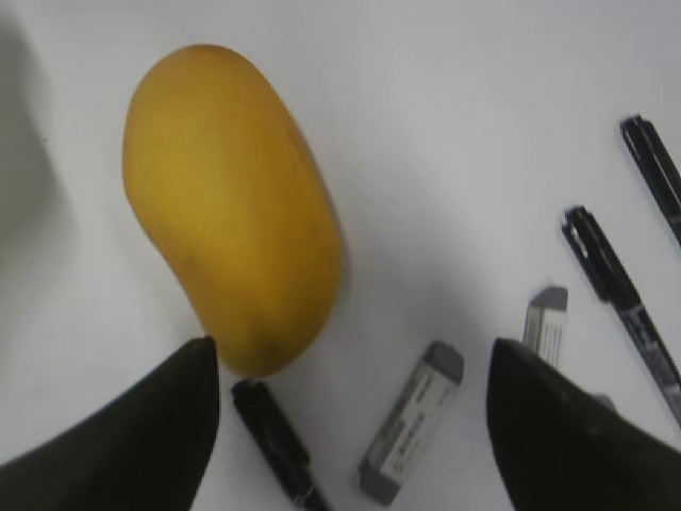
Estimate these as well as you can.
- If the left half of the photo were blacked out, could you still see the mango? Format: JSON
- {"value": "no"}
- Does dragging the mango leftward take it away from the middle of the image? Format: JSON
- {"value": "yes"}
